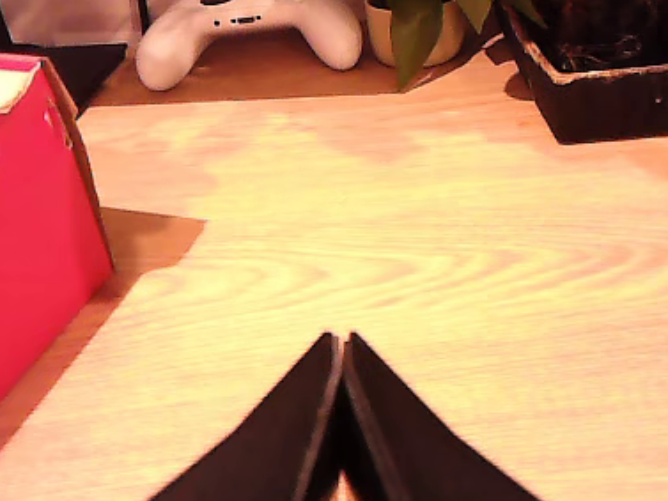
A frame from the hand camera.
wooden desk visible:
Yes.
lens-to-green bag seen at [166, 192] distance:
Not in view.
can see the white game controller:
Yes.
closer one (the surface at [75, 190], the surface at [521, 48]):
The surface at [75, 190].
